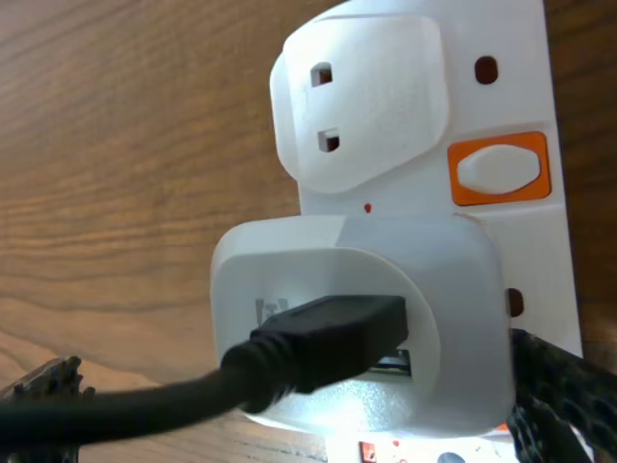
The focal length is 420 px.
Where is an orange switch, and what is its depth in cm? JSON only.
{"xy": [534, 188], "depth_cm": 9.5}
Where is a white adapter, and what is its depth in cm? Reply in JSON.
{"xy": [410, 81], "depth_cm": 9.9}
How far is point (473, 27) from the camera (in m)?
0.10
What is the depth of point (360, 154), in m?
0.11
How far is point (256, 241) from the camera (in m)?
0.10
